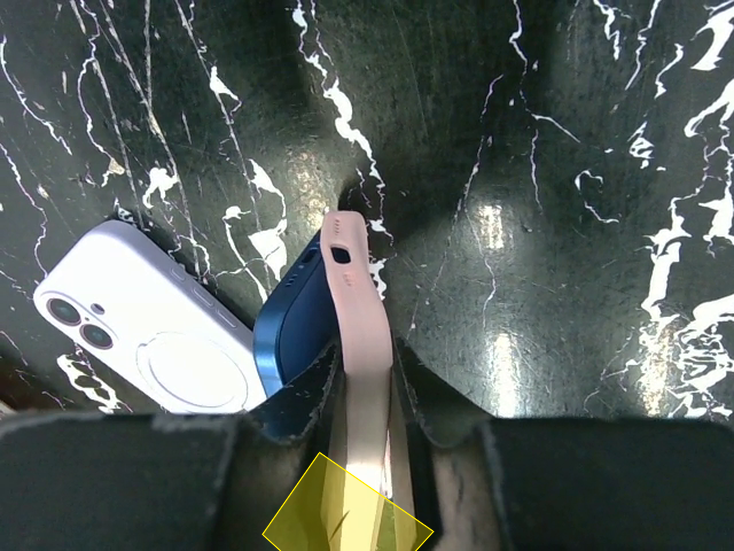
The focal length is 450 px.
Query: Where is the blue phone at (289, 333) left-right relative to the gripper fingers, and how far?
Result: Left: 1.9 cm
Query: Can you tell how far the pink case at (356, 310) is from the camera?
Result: About 10.9 cm
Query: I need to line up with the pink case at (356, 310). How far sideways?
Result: Left: 0.2 cm
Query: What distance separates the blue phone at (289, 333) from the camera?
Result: About 11.6 cm
